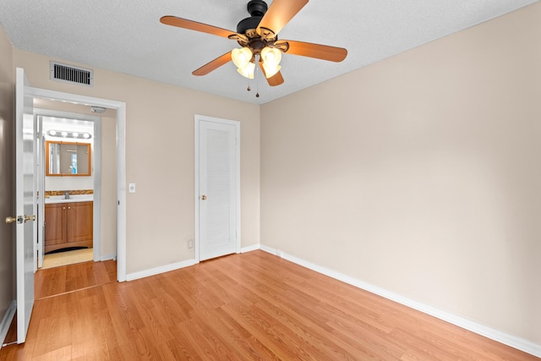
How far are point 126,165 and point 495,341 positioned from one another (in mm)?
3955

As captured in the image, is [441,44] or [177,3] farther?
[441,44]

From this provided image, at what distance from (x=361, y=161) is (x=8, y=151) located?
3.47 metres

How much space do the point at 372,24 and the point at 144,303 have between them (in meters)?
3.31

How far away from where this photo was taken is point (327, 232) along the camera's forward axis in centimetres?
324

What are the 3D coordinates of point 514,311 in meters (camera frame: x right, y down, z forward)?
(1.85, 0.99, 1.89)

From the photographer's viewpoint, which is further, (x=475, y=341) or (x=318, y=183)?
(x=318, y=183)

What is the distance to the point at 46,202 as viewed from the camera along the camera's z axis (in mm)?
3971

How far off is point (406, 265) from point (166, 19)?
2.83 metres

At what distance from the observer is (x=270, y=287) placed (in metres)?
2.86

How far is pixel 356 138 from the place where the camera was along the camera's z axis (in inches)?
114

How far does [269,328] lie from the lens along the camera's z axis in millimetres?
2113

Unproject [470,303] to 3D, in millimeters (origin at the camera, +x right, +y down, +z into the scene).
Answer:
(1682, 1031, 2102)

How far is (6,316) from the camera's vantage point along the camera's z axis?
2.09m

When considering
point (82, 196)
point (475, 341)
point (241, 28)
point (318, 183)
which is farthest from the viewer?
point (82, 196)

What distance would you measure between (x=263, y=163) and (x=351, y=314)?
265 cm

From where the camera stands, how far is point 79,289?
2.81m

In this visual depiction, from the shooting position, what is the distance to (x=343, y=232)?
3.05 meters

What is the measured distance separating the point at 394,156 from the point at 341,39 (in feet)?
4.11

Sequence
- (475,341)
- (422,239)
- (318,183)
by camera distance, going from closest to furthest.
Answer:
(475,341), (422,239), (318,183)

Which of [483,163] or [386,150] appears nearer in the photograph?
[483,163]

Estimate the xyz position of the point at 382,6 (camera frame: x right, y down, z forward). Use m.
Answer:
(0.81, -1.26, 1.81)

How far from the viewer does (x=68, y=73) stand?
2.66 meters
